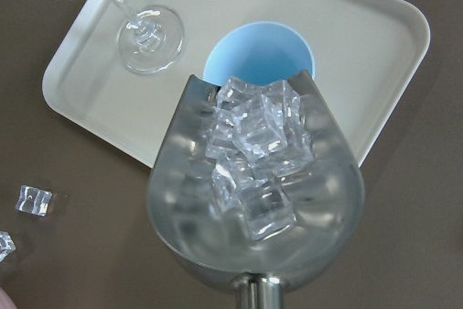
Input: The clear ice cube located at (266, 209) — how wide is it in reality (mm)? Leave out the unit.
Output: 17
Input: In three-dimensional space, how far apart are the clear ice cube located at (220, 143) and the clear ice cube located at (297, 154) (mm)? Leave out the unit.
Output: 30
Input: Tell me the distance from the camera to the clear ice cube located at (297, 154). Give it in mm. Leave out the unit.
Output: 156
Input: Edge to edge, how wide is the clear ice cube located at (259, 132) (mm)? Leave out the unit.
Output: 22
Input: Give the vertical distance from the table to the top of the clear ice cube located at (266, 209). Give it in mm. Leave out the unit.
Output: 205
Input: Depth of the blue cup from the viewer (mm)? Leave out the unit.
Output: 303
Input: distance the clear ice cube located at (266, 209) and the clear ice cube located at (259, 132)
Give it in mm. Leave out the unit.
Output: 33
